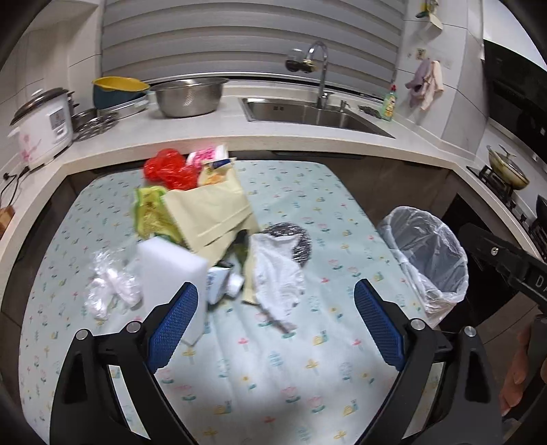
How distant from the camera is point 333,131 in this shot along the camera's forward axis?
57.6 cm

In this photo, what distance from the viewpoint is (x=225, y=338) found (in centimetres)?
20.7

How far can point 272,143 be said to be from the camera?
1.643 ft

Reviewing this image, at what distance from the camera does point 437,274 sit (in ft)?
1.361

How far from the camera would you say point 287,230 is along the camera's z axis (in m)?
0.293

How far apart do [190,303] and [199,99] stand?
2.092 feet

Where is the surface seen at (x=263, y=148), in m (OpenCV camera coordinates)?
(-0.027, -0.184, 0.503)

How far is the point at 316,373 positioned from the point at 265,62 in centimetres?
114.8

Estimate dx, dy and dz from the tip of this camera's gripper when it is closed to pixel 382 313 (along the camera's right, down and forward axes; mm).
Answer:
(48, 5, -52)

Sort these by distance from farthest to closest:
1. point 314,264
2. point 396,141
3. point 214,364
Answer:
point 396,141, point 314,264, point 214,364

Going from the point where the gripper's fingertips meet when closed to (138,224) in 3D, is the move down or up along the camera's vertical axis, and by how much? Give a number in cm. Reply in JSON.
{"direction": "up", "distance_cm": 3.1}

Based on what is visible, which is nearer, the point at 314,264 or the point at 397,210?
the point at 314,264

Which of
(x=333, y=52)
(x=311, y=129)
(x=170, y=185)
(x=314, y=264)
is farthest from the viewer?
(x=333, y=52)

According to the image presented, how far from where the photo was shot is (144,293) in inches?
7.27

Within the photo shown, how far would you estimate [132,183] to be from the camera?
41.1cm

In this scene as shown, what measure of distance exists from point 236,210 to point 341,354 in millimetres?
210

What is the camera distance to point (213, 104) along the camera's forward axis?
0.598 m

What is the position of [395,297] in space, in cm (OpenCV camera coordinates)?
(17.8, 11.1, 26.1)

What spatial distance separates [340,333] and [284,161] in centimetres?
43.1

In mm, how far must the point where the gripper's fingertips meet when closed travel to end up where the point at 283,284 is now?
111

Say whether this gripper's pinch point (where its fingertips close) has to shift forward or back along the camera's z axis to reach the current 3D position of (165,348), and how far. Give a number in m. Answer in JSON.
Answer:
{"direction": "back", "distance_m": 0.061}

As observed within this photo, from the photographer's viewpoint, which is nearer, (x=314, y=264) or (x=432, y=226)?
(x=314, y=264)

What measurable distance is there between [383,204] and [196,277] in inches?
32.32

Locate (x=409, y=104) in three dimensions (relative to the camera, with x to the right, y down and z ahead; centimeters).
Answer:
(77.8, -67.7, 89.0)

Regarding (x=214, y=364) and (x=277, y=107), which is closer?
(x=214, y=364)

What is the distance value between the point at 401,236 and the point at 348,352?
39.7cm

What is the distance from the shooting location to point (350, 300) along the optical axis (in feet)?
0.841
